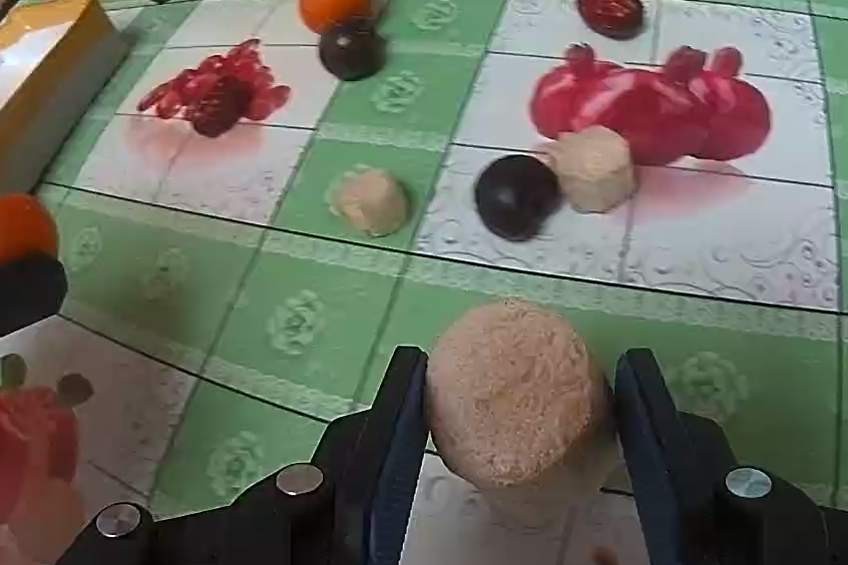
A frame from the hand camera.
If the arm adds an item to the left end of the row formed by the dark round fruit seen at (x=518, y=189) and the beige chunk seen at (x=373, y=202), which one does it go next to, the beige chunk seen at (x=373, y=202) or the dark round fruit seen at (x=518, y=189)?
Answer:
the beige chunk
One person says the beige chunk seen at (x=373, y=202) is left of the pale rough chunk seen at (x=590, y=162) in the camera view; another says right. Which word did the correct person use: left or right?
Answer:
left
As a diptych made by cutting this image in two, which panel shows the pale rough chunk seen at (x=590, y=162), right or left?
Answer:
right
